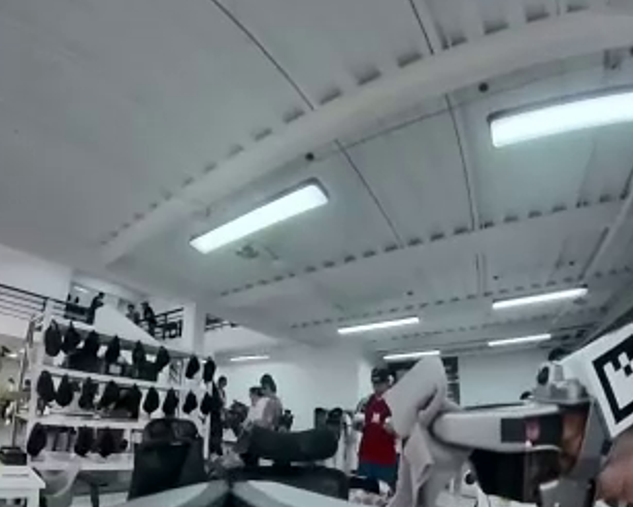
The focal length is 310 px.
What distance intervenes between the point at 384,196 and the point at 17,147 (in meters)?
2.90

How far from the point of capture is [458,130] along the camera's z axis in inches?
85.07

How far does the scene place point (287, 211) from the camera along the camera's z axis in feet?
7.20

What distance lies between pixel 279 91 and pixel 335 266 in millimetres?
2323

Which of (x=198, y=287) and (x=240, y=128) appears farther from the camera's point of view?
(x=198, y=287)

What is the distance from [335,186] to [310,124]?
29.87 inches

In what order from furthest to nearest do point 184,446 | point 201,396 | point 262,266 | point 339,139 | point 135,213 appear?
1. point 262,266
2. point 201,396
3. point 135,213
4. point 339,139
5. point 184,446

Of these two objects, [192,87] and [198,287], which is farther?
[198,287]

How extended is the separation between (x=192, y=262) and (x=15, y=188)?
6.763 feet

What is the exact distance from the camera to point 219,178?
7.217 ft

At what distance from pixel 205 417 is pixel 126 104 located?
319.2 centimetres

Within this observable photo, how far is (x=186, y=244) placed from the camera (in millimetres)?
3143

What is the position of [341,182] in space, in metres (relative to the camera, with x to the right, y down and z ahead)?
(0.201, -0.563, 2.576)

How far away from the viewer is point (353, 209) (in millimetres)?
2909

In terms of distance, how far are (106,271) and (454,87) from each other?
3.52 metres

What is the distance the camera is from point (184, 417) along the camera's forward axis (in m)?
2.83

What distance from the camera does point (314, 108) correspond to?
1945 mm

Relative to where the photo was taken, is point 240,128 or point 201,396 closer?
point 240,128

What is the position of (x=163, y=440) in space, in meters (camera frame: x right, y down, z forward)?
(-0.845, 1.063, 1.410)

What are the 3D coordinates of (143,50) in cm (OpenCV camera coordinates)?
(-81.4, -112.6, 140.1)

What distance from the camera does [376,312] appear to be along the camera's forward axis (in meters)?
5.08

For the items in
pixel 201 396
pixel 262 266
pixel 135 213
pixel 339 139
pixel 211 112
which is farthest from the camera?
pixel 262 266

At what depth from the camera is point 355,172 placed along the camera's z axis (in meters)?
2.48
